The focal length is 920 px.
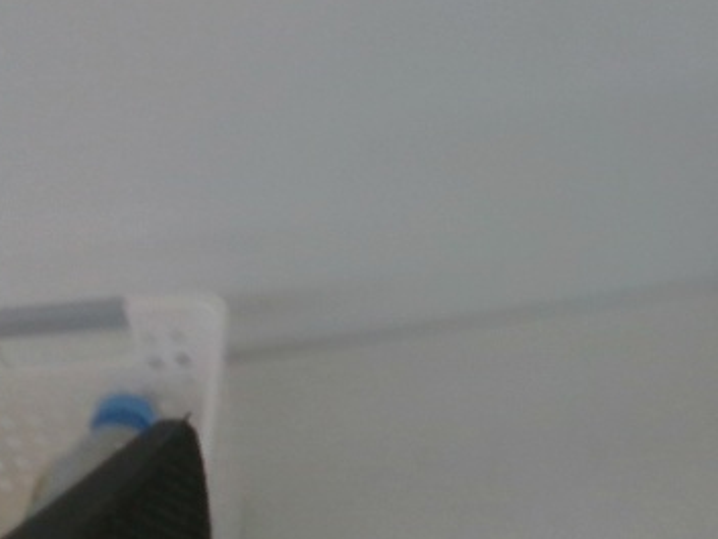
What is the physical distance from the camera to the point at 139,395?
0.549m

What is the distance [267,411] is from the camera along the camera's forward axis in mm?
649

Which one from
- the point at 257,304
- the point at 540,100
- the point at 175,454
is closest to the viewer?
the point at 175,454

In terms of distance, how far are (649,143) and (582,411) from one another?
189 millimetres

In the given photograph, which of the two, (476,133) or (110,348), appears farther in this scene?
(476,133)

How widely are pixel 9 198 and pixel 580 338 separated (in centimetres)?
39.3

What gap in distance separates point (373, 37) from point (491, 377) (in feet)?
0.821

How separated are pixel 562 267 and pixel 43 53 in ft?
1.225

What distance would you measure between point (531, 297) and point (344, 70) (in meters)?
0.240

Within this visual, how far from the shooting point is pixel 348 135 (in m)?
0.588

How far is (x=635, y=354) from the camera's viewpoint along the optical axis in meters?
0.644

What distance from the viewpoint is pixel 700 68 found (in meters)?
0.579

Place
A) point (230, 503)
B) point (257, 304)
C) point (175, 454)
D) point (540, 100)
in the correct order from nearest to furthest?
1. point (175, 454)
2. point (230, 503)
3. point (540, 100)
4. point (257, 304)

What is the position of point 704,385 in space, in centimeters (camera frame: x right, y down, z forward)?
(23.7, 8.0, 61.3)

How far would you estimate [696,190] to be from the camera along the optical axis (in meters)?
0.642

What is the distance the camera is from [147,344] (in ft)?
1.729

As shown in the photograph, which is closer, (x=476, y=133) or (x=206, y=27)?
(x=206, y=27)

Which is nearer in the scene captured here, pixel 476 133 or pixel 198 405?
pixel 198 405

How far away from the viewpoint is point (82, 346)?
530 mm

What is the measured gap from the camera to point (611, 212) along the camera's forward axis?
25.45 inches

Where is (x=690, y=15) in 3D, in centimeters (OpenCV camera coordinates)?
(20.7, -15.9, 55.5)

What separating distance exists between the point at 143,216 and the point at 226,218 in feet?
0.170

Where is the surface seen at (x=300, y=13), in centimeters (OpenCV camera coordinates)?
(-3.4, -14.7, 53.4)
